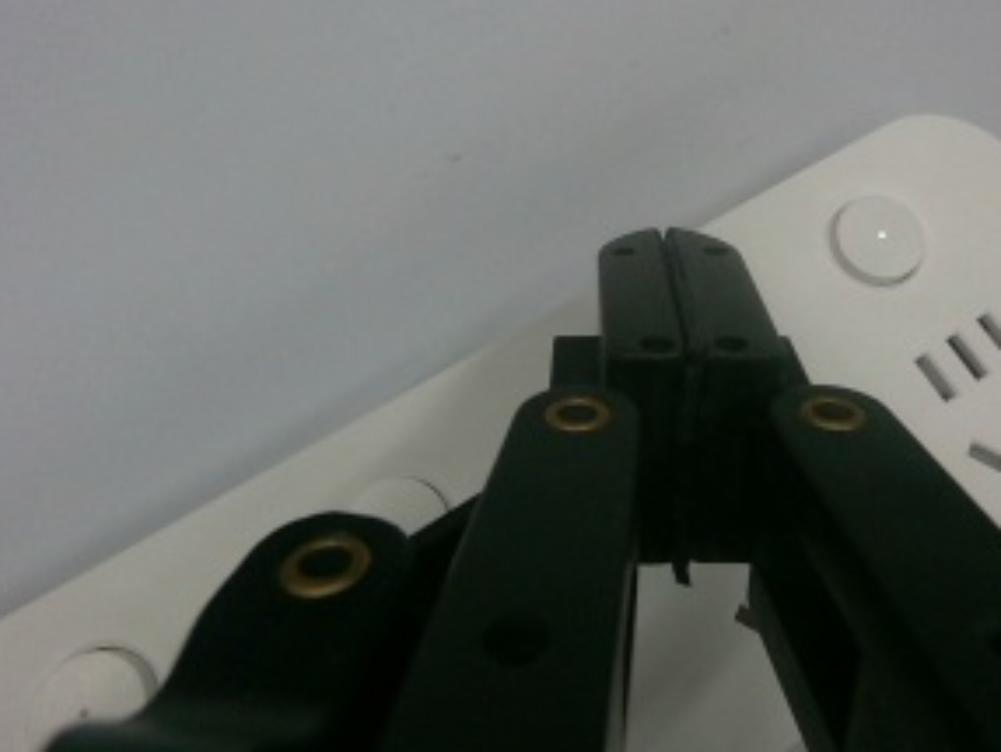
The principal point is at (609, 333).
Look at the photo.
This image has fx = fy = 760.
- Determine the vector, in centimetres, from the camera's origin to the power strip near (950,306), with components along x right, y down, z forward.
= (5.4, -0.4, 12.0)
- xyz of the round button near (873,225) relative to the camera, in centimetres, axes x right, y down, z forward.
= (4.2, -1.7, 12.2)
